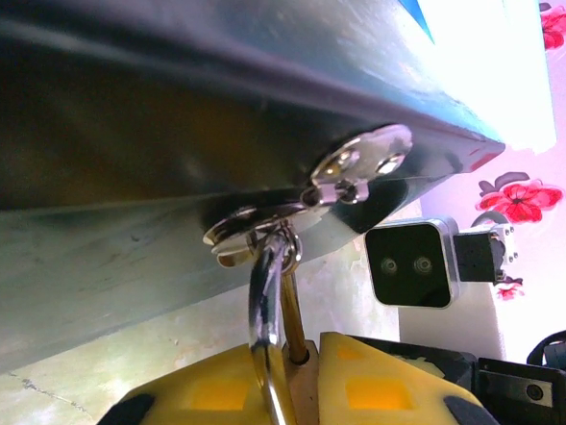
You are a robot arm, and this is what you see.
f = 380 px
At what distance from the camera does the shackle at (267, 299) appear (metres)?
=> 0.066
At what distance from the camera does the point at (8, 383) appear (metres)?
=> 0.129
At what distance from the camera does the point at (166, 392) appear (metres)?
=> 0.064
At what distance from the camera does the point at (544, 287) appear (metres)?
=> 0.562
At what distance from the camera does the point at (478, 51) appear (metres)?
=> 0.278
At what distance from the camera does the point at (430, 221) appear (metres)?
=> 0.176
